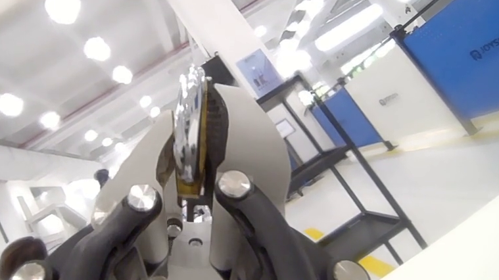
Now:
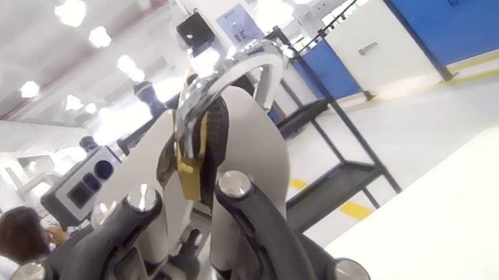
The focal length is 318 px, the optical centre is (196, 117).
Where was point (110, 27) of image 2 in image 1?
[133, 66]
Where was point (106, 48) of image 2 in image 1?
[127, 86]
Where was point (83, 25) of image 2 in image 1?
[108, 62]
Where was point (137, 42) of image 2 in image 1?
[157, 81]
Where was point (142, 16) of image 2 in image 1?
[164, 58]
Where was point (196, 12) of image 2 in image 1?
[216, 55]
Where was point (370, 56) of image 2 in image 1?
[391, 107]
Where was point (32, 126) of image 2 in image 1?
[48, 156]
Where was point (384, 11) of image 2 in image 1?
[405, 62]
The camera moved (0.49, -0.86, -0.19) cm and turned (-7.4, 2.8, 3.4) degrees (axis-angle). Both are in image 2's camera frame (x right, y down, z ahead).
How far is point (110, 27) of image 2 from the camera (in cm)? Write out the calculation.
Same point in image 1: (133, 66)
Lens distortion: small
Corrected for the turn = (133, 66) rotated by (7.4, -2.8, -3.4) degrees = (110, 26)
Parallax in y = 26 − 27 = -1 px, too small to triangulate
Depth ≈ 468.5 cm
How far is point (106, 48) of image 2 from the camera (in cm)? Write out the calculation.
Same point in image 1: (127, 86)
Lens distortion: small
Corrected for the turn = (127, 86) rotated by (7.4, -2.8, -3.4) degrees = (106, 48)
Parallax in x = 106 − 106 = 0 px, too small to triangulate
Depth ≈ 496.7 cm
